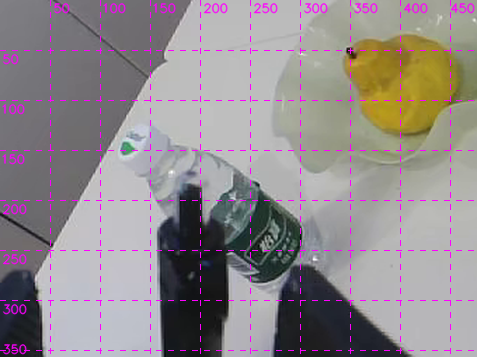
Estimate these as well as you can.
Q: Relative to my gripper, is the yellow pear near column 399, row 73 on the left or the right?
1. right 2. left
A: 1
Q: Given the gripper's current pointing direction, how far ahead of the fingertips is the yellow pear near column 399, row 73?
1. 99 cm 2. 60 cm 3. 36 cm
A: 3
